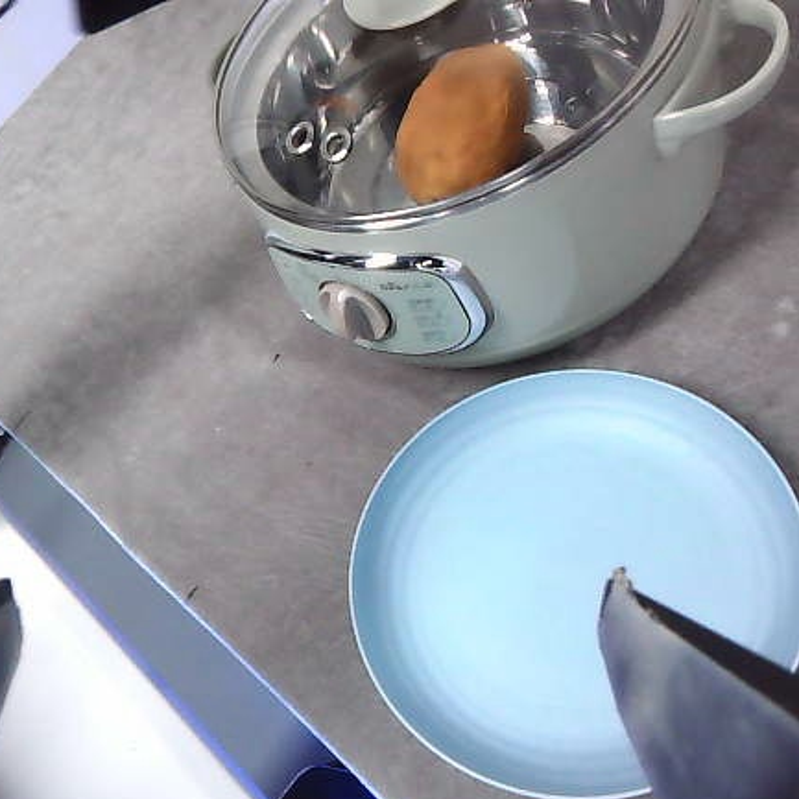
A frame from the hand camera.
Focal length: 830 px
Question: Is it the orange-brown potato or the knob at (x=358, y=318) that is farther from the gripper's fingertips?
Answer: the orange-brown potato

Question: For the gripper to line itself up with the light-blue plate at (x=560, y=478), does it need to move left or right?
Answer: right

